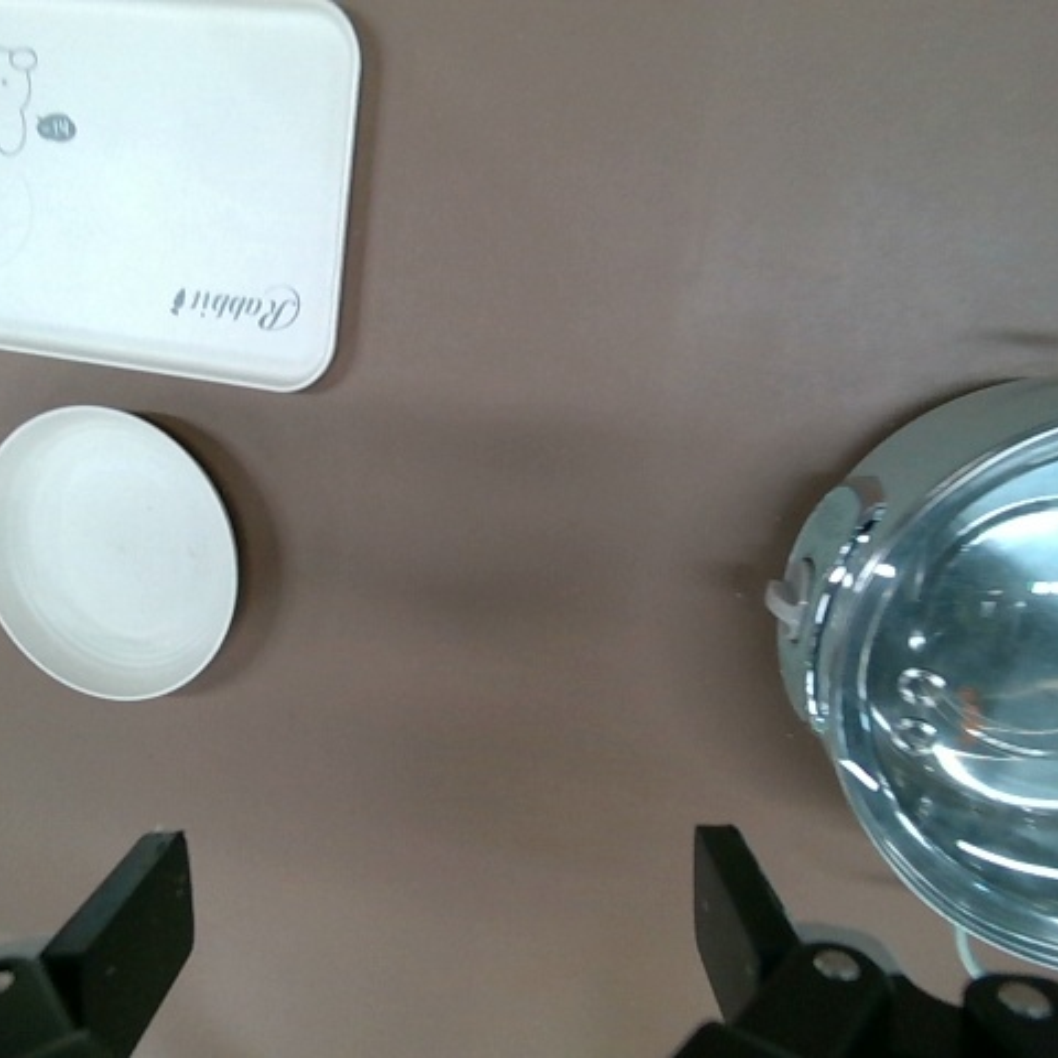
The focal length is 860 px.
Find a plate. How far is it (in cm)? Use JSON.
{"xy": [104, 554], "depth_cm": 58.1}
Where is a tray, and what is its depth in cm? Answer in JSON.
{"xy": [131, 186], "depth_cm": 52.4}
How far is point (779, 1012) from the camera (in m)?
0.10
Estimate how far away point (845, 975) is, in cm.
10.1
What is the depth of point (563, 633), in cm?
52.0
